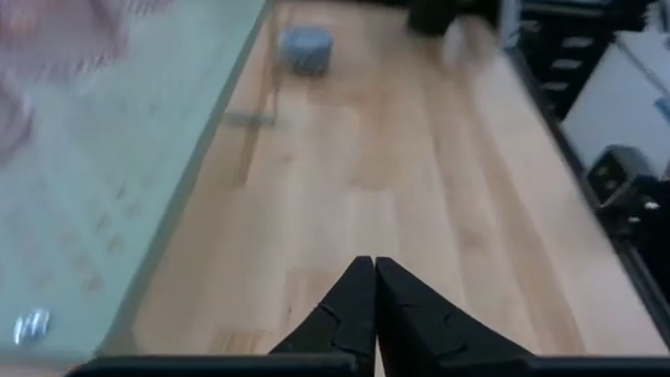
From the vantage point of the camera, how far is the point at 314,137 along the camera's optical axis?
484mm

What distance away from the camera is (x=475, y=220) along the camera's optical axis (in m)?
0.43

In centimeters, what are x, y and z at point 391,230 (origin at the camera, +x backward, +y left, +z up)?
(-39.3, -5.6, -4.2)

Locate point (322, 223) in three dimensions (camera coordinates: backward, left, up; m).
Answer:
(-0.383, 0.012, -0.033)

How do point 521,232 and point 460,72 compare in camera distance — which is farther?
point 460,72

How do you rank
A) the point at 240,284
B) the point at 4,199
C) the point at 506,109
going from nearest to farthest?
the point at 4,199, the point at 240,284, the point at 506,109

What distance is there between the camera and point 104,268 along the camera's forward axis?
157 millimetres

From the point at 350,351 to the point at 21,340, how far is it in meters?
0.13

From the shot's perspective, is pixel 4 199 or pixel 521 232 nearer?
pixel 4 199

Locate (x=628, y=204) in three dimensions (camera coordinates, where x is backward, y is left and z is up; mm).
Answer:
(-389, -290, -16)

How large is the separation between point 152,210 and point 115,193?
0.02 metres

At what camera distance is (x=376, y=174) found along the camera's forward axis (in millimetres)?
453

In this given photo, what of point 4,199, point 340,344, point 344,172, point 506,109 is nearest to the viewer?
point 340,344

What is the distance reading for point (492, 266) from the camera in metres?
0.38

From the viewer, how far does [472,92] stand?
0.66m

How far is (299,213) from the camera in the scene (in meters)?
0.39

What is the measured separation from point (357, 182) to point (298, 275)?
0.14 metres

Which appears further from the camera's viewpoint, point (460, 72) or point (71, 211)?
point (460, 72)

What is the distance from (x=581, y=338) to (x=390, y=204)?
210mm

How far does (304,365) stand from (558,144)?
0.63 m

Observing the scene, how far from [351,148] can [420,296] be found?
40.7cm

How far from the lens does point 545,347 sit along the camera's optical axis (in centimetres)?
32.6

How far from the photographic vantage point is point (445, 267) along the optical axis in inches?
14.59
